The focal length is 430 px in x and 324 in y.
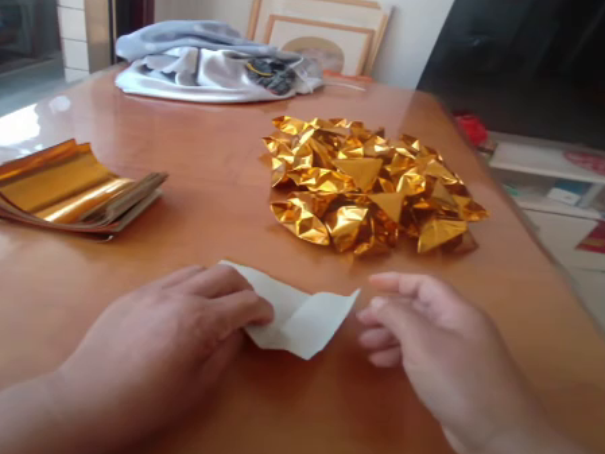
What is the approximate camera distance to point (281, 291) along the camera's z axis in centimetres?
41.5

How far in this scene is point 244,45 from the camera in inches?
34.89

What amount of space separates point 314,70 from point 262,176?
647mm

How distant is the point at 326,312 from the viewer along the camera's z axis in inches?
14.43

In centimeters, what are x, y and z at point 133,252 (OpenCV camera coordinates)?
(-16.1, 2.8, 42.5)

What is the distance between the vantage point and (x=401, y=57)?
1352mm

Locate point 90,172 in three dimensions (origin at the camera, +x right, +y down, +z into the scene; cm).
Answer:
(-23.9, -8.3, 47.4)

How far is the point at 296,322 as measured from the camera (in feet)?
1.17

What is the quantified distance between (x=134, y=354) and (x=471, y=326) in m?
0.20

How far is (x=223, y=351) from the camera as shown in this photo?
305mm

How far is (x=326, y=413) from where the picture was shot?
1.208 feet

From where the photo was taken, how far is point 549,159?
4.845 feet

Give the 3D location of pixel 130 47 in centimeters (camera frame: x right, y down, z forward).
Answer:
(-38.7, -52.8, 85.7)

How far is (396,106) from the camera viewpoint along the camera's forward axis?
1378mm
